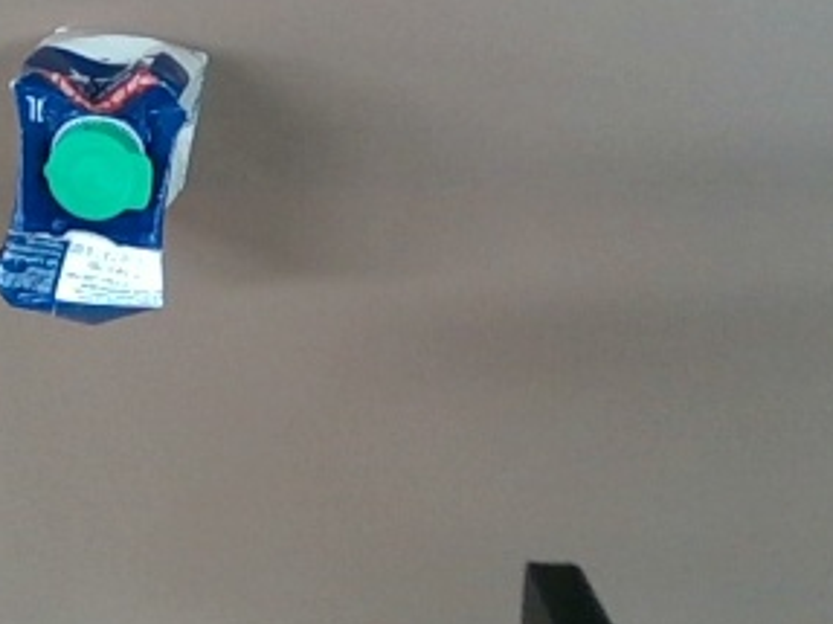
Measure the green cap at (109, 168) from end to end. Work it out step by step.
Actual size ≈ 3.5 cm
Endpoints: (44, 168), (152, 168)
Size in pixels = 152 - 44 = 108 px
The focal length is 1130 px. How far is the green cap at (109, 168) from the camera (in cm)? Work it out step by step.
Depth = focal length × actual size / size in pixels = 1130 × 3.5 / 108 = 36.6 cm
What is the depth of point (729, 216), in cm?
58.3
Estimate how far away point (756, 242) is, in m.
0.59
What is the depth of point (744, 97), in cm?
56.9
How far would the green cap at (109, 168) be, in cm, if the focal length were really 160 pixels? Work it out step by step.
Depth = focal length × actual size / size in pixels = 160 × 3.5 / 108 = 5.2 cm
